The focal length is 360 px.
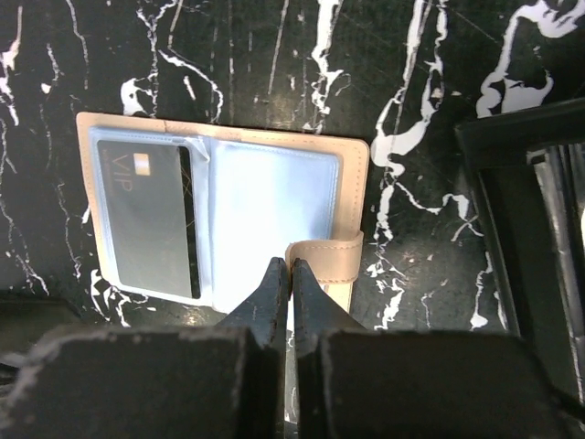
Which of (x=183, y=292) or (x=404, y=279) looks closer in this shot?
(x=404, y=279)

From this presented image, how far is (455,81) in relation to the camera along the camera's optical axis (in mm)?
138

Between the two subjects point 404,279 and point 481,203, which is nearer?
point 481,203

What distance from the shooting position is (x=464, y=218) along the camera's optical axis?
0.154 m

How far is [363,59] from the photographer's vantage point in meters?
0.145

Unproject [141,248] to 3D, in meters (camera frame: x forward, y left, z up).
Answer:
(0.203, 0.088, -0.014)

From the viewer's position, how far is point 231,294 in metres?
0.200

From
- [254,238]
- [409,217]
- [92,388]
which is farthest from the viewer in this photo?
[254,238]

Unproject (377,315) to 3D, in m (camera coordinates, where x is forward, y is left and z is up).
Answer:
(0.183, -0.041, -0.047)

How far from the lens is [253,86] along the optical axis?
0.529ft

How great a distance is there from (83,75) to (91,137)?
1.25 inches

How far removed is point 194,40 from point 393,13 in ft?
0.288

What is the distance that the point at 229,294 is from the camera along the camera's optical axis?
7.86 inches

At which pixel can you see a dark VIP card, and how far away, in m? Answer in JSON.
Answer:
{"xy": [151, 219], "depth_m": 0.193}

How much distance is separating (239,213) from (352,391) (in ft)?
0.505

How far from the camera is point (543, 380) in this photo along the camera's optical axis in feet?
0.105

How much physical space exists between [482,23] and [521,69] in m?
0.022

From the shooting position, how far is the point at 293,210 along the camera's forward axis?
17.2 cm
